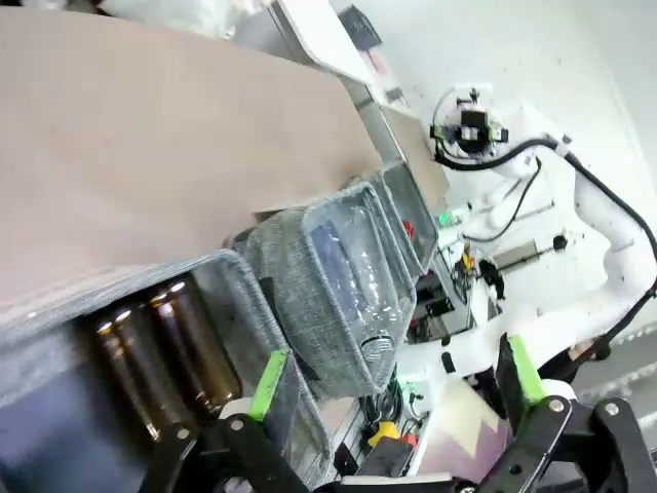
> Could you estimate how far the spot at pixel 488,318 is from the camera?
Approximately 208.3 cm.
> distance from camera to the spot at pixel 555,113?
Approximately 255.8 cm.
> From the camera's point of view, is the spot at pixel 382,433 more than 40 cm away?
Yes.
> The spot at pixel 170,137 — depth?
Approximately 37.4 cm.
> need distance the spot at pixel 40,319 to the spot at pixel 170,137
Approximately 28.3 cm.
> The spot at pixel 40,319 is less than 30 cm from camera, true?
Yes.
